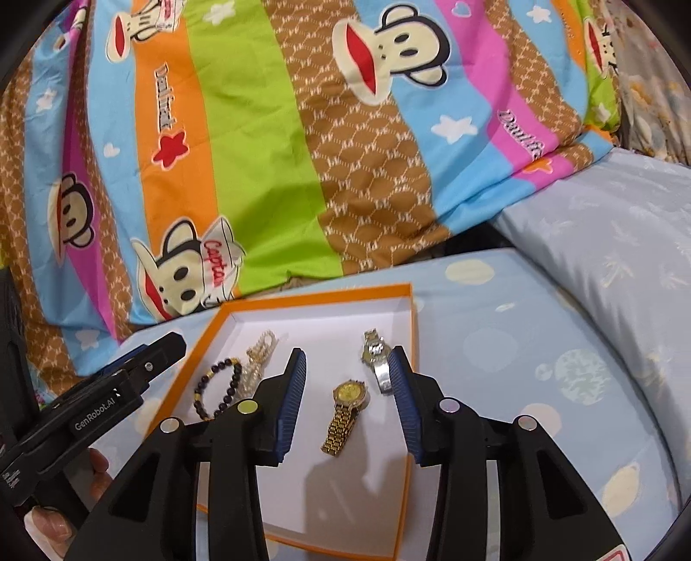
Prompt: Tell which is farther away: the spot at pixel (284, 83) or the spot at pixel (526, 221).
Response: spot at pixel (284, 83)

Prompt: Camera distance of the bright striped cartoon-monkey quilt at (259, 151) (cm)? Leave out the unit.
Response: 32.2

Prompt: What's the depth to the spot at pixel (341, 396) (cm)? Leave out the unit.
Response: 17.9

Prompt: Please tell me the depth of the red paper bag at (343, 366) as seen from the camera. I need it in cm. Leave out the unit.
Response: No red paper bag in view

